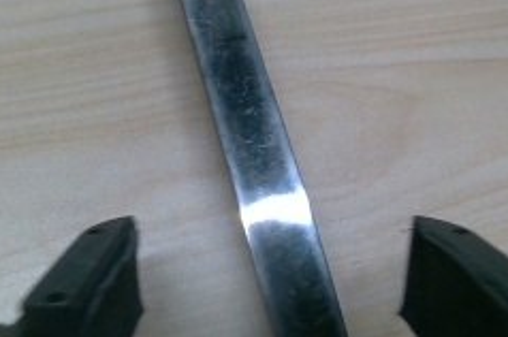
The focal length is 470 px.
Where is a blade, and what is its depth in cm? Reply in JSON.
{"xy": [276, 218], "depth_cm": 11.7}
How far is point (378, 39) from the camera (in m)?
0.141
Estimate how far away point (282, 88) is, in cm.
13.6
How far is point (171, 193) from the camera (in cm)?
12.7
